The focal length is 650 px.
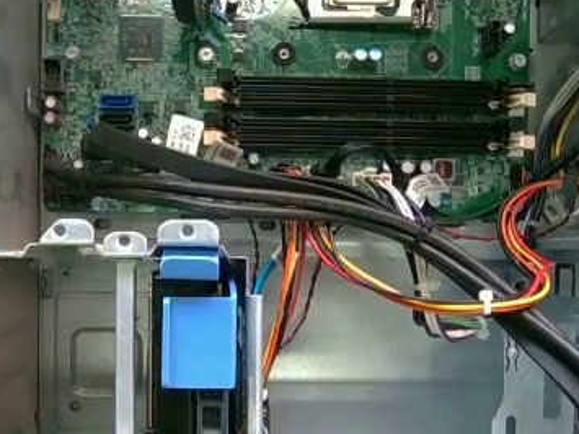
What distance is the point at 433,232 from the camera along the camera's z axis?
274 millimetres

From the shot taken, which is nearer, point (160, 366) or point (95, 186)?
point (160, 366)

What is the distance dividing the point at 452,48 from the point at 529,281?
0.129 metres

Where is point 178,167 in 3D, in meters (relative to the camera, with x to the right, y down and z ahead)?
(-0.044, -0.019, 0.254)

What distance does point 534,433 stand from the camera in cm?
29.7

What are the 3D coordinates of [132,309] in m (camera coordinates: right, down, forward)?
(-0.046, 0.027, 0.184)

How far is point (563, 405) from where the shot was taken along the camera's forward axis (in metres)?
0.299

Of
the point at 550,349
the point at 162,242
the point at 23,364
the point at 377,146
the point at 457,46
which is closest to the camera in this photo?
the point at 162,242

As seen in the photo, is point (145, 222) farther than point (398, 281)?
No

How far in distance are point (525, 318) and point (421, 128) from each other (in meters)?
0.118

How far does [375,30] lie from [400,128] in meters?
0.052

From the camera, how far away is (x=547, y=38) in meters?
0.360

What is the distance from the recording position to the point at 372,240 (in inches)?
13.86

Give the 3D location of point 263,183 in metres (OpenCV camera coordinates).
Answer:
(-0.011, -0.013, 0.262)

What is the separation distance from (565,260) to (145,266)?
21.1cm

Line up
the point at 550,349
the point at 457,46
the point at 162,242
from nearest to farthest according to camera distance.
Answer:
1. the point at 162,242
2. the point at 550,349
3. the point at 457,46

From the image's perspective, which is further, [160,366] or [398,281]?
[398,281]

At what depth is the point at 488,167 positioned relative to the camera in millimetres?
347

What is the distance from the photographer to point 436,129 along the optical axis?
0.337 m

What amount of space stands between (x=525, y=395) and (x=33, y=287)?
240mm

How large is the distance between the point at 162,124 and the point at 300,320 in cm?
12.5

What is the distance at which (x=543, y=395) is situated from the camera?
0.298 meters

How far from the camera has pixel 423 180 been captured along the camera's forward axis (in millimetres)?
325
